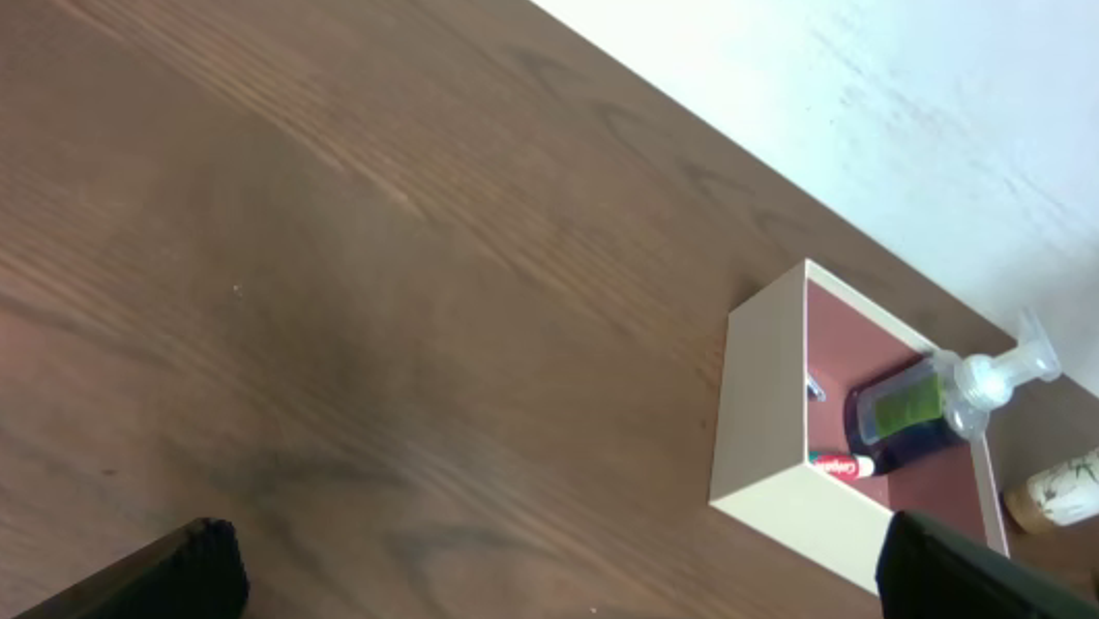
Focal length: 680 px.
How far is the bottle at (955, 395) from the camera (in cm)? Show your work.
Physical size ≈ 16.3 cm
Opposite edges: (850, 442), (1054, 351)
Size in the image = √((1054 - 850)² + (442 - 351)²) = 223 px
Depth = focal length × physical size / size in the image = 680 × 16.3 / 223 = 49.7 cm
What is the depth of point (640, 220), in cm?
60.1
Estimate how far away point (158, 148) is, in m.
0.41
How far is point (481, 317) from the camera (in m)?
0.46
